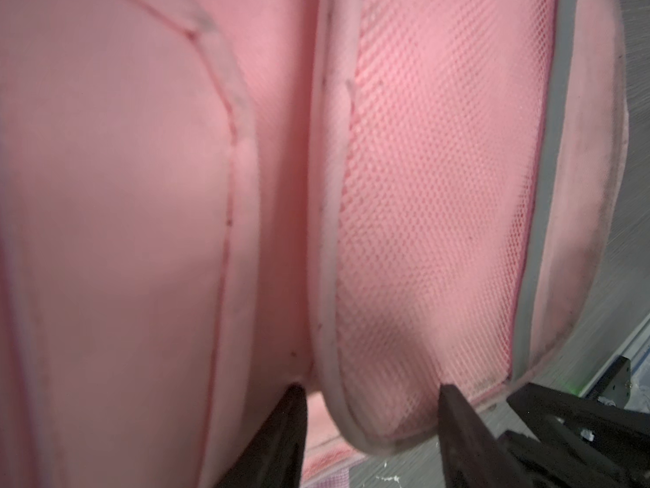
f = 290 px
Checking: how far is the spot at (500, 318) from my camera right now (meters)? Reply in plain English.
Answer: Maybe 0.108 meters.
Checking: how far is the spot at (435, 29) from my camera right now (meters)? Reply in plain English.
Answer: Maybe 0.072 meters.
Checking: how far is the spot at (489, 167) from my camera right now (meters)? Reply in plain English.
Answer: Maybe 0.091 meters.
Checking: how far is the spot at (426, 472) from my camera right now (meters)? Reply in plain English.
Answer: Maybe 0.226 meters.
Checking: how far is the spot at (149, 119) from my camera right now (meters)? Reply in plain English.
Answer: Maybe 0.060 meters.
